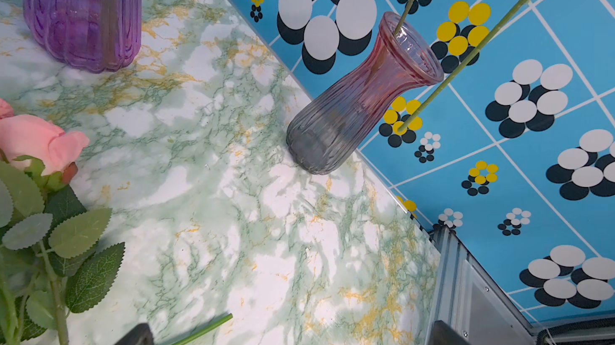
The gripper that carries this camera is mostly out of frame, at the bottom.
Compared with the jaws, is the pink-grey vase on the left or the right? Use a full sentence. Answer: To reach the pink-grey vase, the hand has to go right.
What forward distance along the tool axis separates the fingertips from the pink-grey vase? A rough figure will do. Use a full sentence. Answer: To be level with the pink-grey vase, the gripper must still advance 31 centimeters.
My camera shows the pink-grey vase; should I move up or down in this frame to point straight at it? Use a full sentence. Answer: Seen from the hand camera, aiming at the pink-grey vase calls for a shift up.
